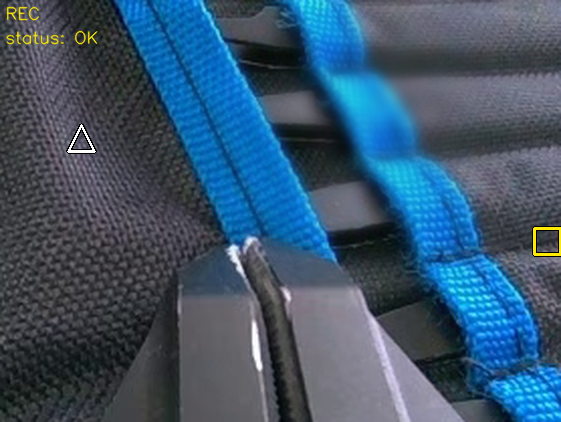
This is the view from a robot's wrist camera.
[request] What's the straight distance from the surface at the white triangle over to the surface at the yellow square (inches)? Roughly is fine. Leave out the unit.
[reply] 3
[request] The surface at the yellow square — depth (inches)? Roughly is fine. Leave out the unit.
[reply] 5
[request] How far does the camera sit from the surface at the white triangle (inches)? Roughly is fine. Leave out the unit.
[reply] 4
